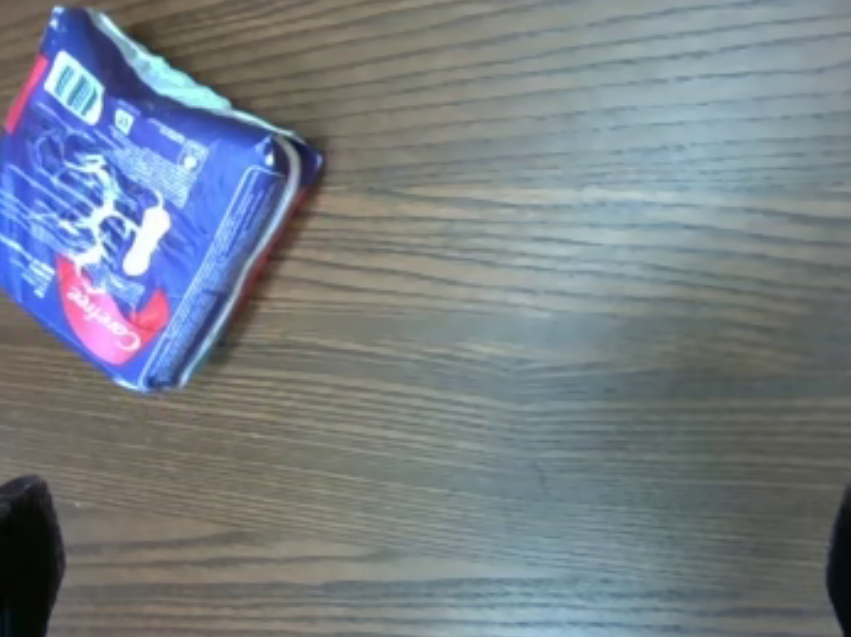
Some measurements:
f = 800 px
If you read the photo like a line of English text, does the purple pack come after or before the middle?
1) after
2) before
2
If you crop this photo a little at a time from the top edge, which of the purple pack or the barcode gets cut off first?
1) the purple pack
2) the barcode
2
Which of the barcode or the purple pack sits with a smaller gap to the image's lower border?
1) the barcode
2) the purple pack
2
